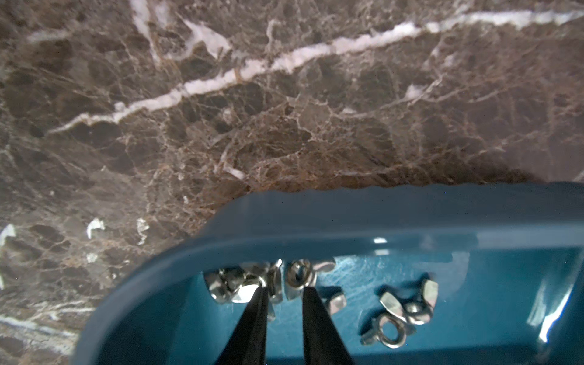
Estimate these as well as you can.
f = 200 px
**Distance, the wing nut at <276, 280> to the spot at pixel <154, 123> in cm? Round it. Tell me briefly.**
Somewhere around 10 centimeters.

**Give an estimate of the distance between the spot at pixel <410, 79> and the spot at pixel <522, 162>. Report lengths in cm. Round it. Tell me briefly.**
About 8 centimeters, straight-line.

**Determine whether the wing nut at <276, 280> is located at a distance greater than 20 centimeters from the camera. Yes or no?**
no

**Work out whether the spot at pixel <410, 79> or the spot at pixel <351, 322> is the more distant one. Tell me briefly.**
The spot at pixel <351, 322> is deeper.

